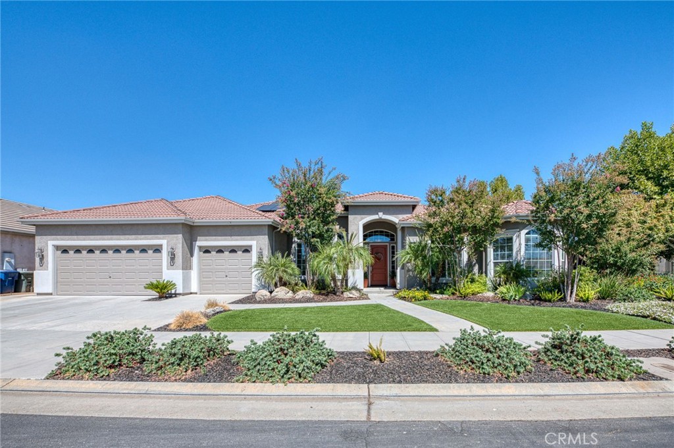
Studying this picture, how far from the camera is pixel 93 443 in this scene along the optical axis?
3646mm

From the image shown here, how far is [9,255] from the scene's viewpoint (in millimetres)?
18609

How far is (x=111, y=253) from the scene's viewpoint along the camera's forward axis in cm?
1633

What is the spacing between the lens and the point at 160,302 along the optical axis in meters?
13.6

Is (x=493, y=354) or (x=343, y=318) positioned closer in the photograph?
(x=493, y=354)

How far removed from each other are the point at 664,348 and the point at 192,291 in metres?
16.5

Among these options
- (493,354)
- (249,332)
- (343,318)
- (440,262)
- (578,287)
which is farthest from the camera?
(440,262)

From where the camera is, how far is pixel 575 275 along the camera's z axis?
12.8 m

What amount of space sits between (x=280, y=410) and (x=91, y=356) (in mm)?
3357

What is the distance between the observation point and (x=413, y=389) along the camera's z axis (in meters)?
4.80

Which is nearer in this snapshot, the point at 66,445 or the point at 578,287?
the point at 66,445

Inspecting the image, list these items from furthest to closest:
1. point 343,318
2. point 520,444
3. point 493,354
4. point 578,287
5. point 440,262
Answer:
point 440,262 > point 578,287 > point 343,318 > point 493,354 > point 520,444

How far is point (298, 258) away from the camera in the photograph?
1842cm

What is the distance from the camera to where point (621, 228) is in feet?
42.3

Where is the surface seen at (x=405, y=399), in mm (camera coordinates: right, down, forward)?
(916, 2364, 4645)

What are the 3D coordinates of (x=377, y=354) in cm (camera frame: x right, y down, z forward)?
(68, 220, 582)

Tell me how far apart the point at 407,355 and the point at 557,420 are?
2511 mm

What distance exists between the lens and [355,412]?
4320 mm

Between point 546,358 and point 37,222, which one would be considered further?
point 37,222

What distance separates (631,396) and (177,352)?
657 cm

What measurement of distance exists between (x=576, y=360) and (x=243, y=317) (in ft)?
26.1

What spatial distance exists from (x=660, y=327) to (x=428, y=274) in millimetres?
8023

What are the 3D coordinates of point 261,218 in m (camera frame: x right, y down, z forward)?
(-3.54, -0.28, 16.20)
